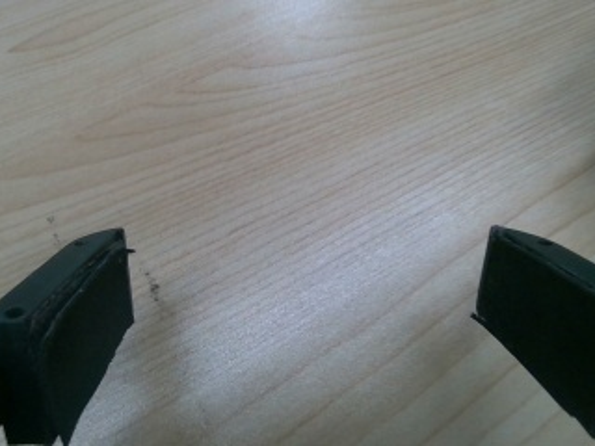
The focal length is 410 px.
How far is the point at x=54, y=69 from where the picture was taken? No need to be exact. 15 cm.
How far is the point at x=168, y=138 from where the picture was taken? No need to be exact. 14 cm.
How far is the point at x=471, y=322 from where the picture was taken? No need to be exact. 12 cm.
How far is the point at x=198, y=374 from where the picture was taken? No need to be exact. 11 cm.
